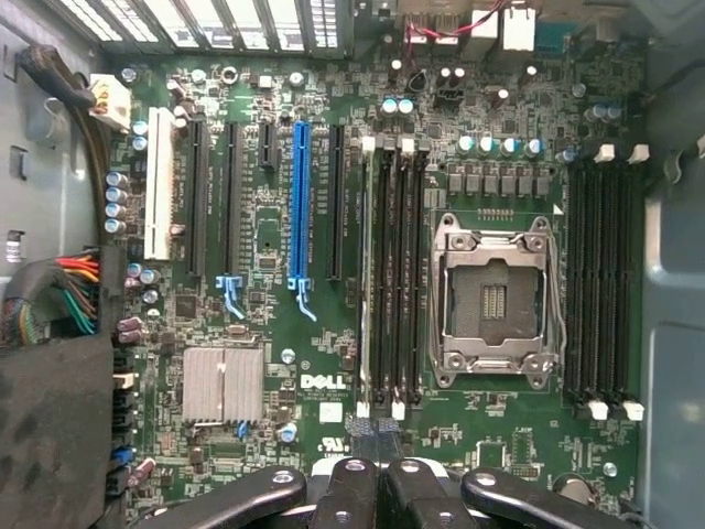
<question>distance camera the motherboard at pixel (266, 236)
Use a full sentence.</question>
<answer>The distance between the lens and the motherboard at pixel (266, 236) is 25.7 cm.</answer>
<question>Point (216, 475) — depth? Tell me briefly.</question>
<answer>The camera depth at point (216, 475) is 25.6 cm.</answer>
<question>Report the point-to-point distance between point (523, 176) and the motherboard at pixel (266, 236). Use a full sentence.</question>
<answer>As the crow flies, point (523, 176) to the motherboard at pixel (266, 236) is 15.5 cm.</answer>
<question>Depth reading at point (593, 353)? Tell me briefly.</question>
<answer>The picture puts point (593, 353) at a depth of 25.5 cm.</answer>
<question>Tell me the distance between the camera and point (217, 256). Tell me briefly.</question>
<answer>Along the camera's viewing axis, point (217, 256) is 25.6 cm out.</answer>
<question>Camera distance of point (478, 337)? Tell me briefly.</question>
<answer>The range from the camera to point (478, 337) is 25.5 cm.</answer>
